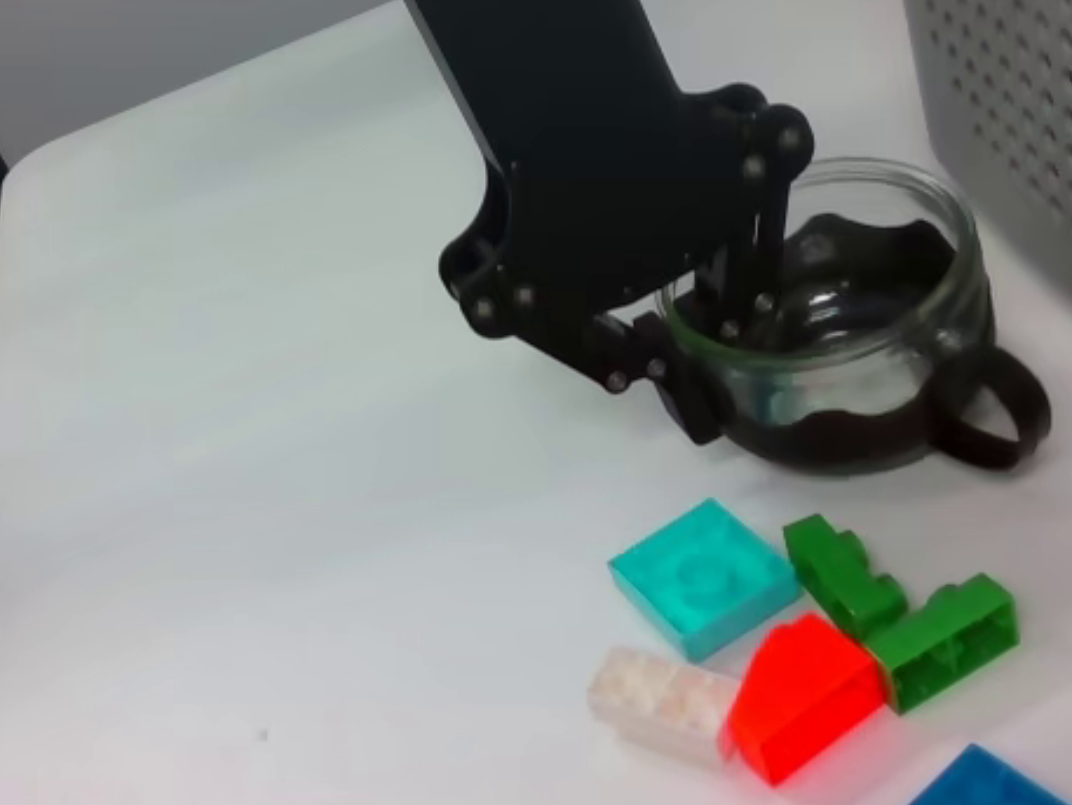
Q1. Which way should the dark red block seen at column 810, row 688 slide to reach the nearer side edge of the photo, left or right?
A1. right

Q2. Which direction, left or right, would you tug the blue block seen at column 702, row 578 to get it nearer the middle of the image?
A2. left

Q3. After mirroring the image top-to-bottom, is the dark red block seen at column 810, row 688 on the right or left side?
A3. right

